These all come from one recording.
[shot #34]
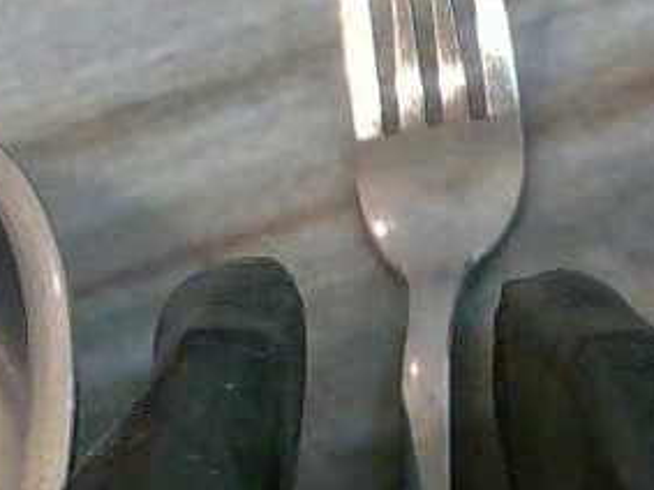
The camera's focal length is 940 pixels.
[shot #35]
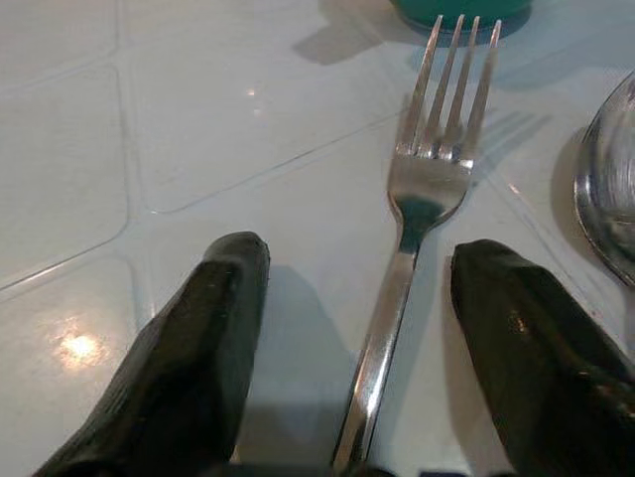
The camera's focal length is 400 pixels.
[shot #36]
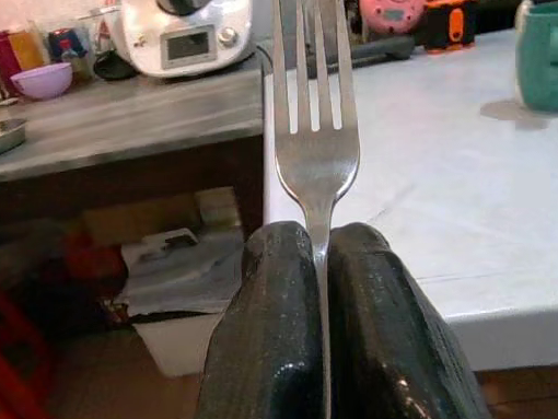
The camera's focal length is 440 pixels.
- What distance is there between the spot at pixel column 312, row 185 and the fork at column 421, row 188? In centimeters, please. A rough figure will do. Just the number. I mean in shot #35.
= 3
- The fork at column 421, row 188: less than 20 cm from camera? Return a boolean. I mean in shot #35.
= True
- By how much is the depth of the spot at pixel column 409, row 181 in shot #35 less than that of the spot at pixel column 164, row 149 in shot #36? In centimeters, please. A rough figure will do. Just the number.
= 48
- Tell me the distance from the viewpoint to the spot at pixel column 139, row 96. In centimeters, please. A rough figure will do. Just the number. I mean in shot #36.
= 88
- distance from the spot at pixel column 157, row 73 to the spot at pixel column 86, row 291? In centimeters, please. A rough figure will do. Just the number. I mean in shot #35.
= 10
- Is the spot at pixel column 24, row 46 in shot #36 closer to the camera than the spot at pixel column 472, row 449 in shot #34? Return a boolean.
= False
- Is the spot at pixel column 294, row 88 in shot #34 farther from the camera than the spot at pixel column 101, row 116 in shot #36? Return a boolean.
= False
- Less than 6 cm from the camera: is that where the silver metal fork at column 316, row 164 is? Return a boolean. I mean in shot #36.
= False
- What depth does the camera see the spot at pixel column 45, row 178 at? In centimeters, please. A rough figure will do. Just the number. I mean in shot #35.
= 13
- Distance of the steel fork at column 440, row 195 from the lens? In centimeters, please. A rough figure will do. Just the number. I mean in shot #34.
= 12
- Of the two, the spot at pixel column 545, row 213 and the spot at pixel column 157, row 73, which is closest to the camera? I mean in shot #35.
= spot at pixel column 545, row 213
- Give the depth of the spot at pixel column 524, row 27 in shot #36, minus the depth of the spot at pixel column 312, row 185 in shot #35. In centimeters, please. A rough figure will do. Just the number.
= 30
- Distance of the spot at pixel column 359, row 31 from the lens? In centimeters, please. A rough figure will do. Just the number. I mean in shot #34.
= 14
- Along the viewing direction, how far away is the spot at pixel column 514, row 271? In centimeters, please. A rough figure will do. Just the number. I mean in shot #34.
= 11
